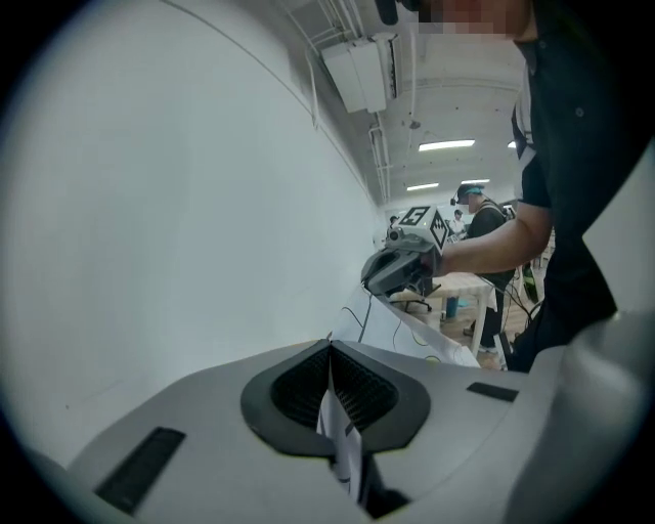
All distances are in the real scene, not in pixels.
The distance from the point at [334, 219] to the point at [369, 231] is 85 inches.
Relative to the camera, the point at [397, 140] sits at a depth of 135 inches.
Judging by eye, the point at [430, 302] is 89 inches from the camera.
